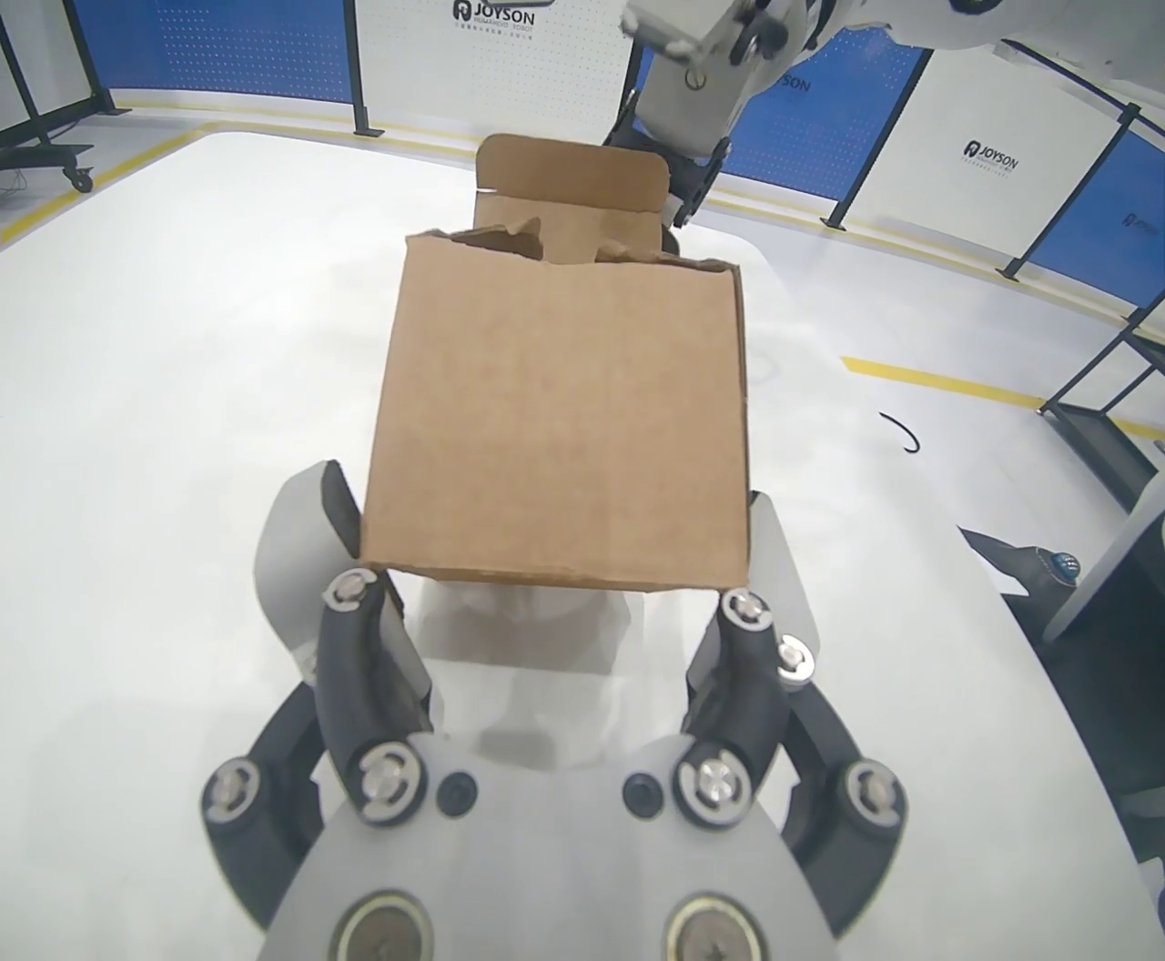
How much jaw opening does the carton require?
about 8cm
